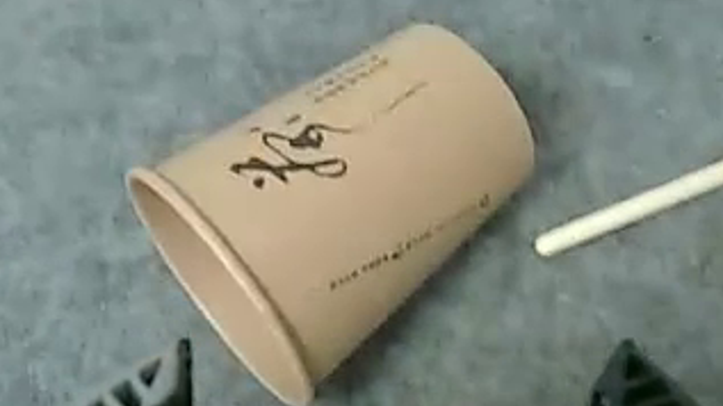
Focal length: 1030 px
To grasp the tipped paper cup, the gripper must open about 6 cm.
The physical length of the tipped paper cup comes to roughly 11 cm.
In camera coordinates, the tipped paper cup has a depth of 24 cm.
